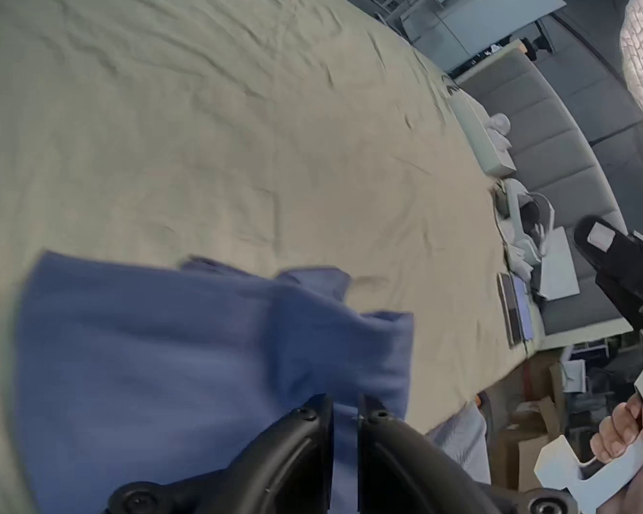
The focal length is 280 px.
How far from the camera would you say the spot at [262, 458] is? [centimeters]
Roughly 6.0 centimeters
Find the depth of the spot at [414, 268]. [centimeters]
Roughly 32.6 centimeters
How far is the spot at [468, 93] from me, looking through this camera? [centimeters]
Roughly 95.2 centimeters
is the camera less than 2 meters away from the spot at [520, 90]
Yes
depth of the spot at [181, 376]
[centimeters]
Roughly 15.0 centimeters
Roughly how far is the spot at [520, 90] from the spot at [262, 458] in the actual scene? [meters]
Roughly 1.252 meters
